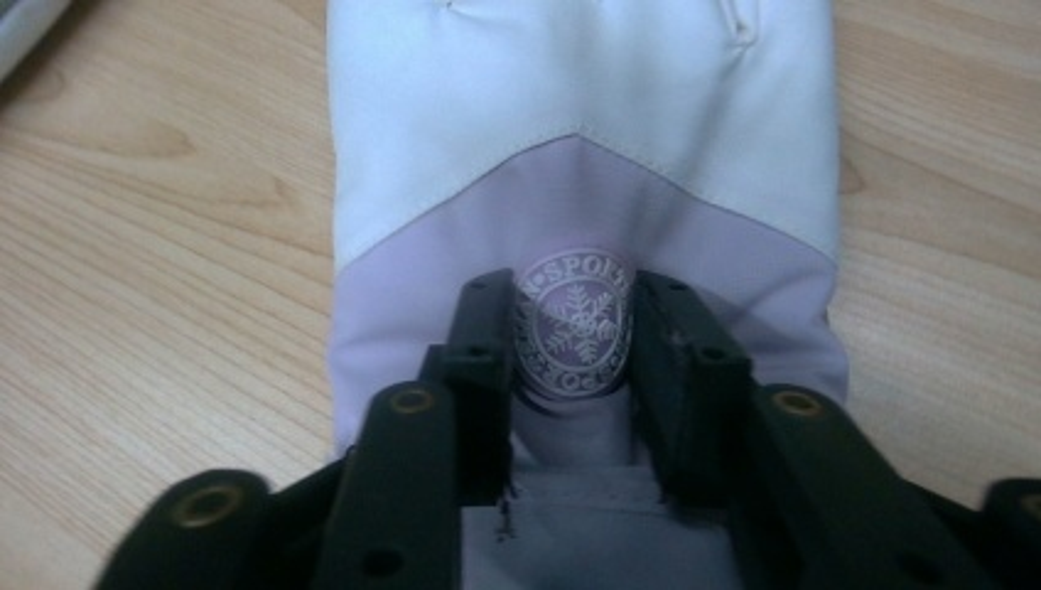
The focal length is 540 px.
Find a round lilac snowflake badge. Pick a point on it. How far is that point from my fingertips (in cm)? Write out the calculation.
Where the fingertips would meet: pixel (561, 325), depth ≈ 11.2 cm
Round lilac snowflake badge: pixel (575, 288), depth ≈ 8.7 cm
Ahead = object depth − fingertip depth = 8.7 − 11.2 = -2.5 cm
Right of the fingertips ≈ 0.0 cm
Down from the fingertips ≈ -0.7 cm
Distance = √(ahead² + right² + down²) = √((-2.5)² + 0.0² + (-0.7)²) = 2.6 cm
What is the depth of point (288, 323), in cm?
13.2
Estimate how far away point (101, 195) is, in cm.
14.8
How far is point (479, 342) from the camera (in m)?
0.073
